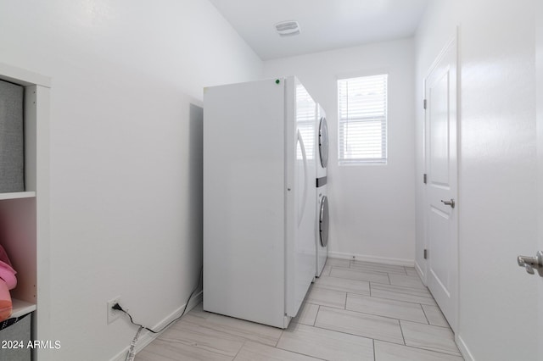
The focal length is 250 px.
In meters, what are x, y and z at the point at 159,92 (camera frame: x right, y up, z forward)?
(-0.74, 0.59, 1.66)

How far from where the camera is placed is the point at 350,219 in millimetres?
3105

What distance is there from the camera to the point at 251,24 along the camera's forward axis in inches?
102

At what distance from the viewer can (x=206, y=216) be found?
1925 mm

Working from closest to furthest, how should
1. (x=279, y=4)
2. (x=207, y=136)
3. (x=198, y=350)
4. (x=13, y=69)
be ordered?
(x=13, y=69), (x=198, y=350), (x=207, y=136), (x=279, y=4)

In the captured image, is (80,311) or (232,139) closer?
(80,311)

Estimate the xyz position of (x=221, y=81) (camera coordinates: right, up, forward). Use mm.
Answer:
(-490, 975, 2459)

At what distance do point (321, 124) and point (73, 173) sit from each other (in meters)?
2.05

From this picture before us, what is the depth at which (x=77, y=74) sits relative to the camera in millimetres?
1180

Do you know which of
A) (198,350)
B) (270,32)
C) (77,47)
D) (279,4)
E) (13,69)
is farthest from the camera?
(270,32)

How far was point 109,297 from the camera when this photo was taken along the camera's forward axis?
4.41 ft

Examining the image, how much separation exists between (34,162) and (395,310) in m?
2.35

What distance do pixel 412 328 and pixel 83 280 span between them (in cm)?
205

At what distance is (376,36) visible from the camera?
2824mm

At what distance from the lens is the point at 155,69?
1621mm

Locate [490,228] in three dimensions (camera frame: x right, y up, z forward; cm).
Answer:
(106, -23, 120)

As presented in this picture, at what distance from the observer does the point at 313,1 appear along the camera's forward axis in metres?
2.22

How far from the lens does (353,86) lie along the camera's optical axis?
3109 mm

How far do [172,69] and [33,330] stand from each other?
5.33ft

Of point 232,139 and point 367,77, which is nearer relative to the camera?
point 232,139

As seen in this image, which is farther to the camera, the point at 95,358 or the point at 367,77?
the point at 367,77

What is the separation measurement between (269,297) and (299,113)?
1329 mm

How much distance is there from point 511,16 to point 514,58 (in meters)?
0.18
